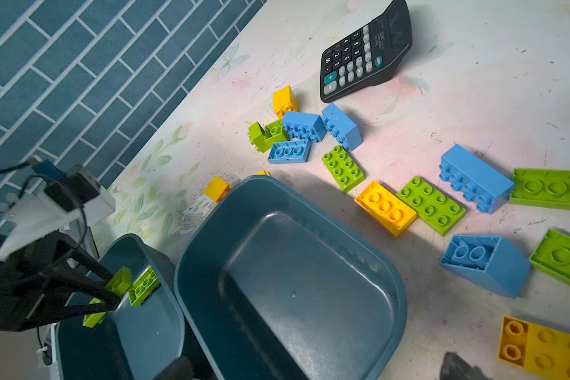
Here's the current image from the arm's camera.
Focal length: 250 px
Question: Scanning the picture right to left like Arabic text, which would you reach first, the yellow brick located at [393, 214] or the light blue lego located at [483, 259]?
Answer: the light blue lego

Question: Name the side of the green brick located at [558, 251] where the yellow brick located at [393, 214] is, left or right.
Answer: left

